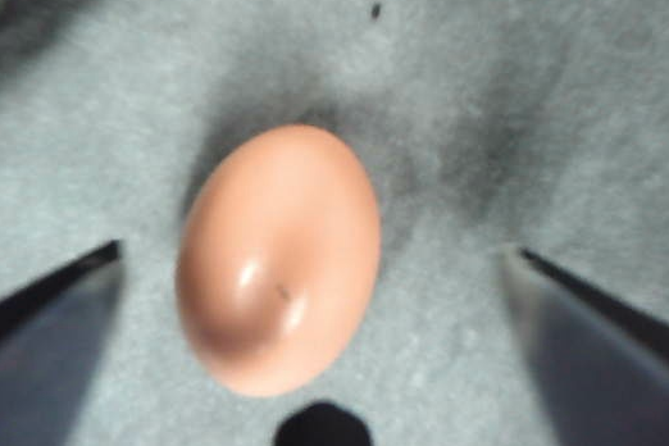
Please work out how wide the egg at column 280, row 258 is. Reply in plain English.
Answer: Approximately 4.3 cm.
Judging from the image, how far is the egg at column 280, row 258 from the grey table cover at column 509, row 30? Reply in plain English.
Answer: I get 8.1 cm.
